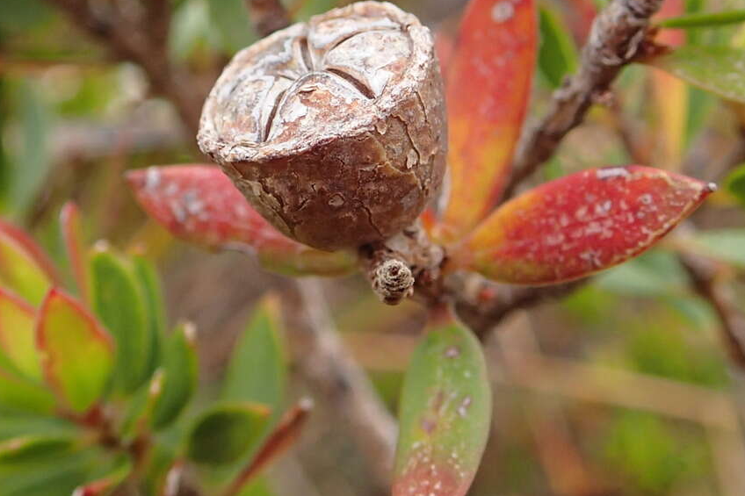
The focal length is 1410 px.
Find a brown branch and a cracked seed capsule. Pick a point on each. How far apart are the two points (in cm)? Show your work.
Brown branch: at (601, 59), depth ≈ 9.5 cm
Cracked seed capsule: at (335, 125), depth ≈ 7.9 cm
Difference in the image plane ≈ 1.8 cm
Depth difference = 9.5 - 7.9 = 1.6 cm
Distance = sqrt(difference in the image plane^2 + depth difference^2) = sqrt(1.8^2 + 1.6^2) = 2.4 cm
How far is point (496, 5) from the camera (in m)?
0.10
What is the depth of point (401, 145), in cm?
8.1
